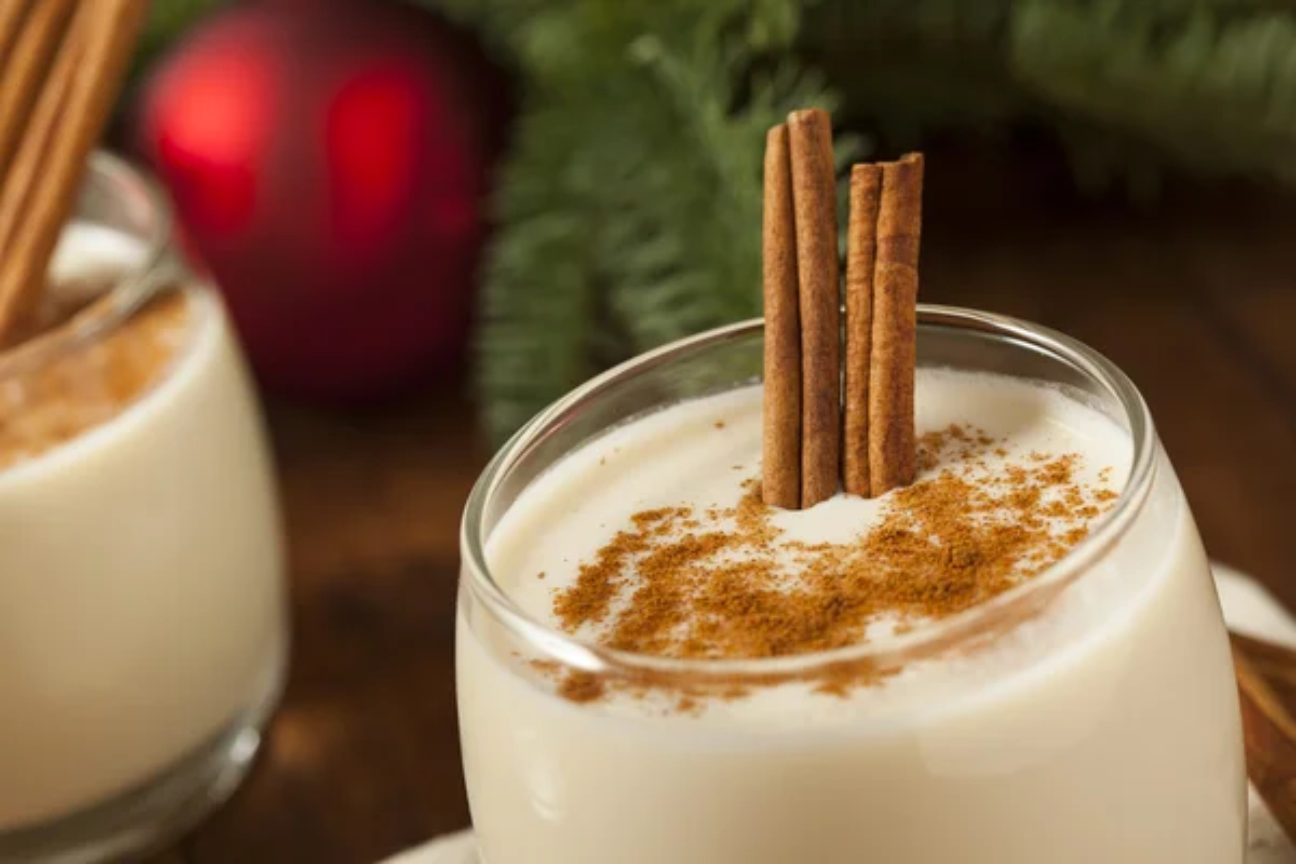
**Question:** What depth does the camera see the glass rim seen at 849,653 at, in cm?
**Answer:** Roughly 27.5 cm.

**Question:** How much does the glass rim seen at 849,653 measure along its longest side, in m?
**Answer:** Roughly 0.071 m.

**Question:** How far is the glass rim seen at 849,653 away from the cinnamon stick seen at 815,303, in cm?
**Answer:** Roughly 5.8 cm.

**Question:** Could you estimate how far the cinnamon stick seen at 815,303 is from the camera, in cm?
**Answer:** Roughly 32.1 cm.

